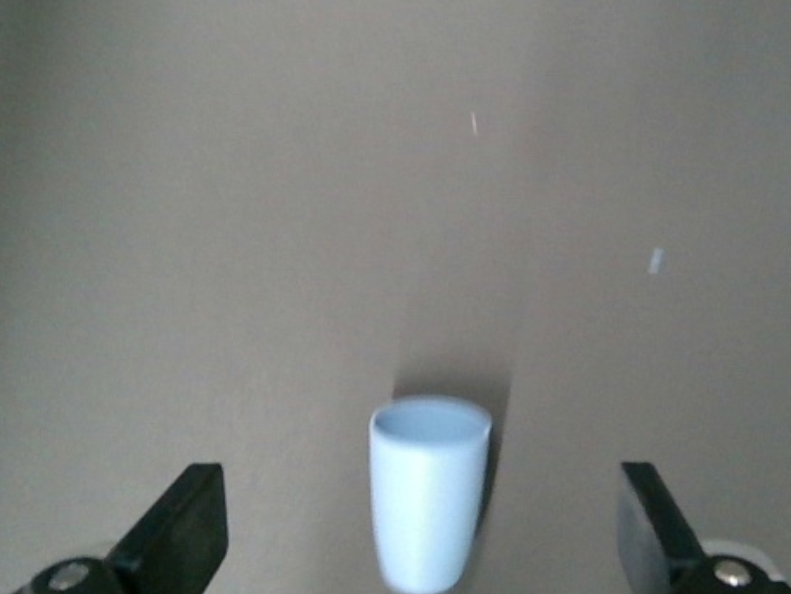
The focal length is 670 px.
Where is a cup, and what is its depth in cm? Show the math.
Position in the image: (431, 473)
Endpoints: (371, 497), (480, 497)
Apparent size = 480 - 371 = 109 px
True size ≈ 6.8 cm
Depth = focal length × true size / apparent size = 670 × 6.8 / 109 = 41.8 cm
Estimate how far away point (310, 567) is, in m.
0.472
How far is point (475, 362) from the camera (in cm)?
47.2
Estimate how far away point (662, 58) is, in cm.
47.0
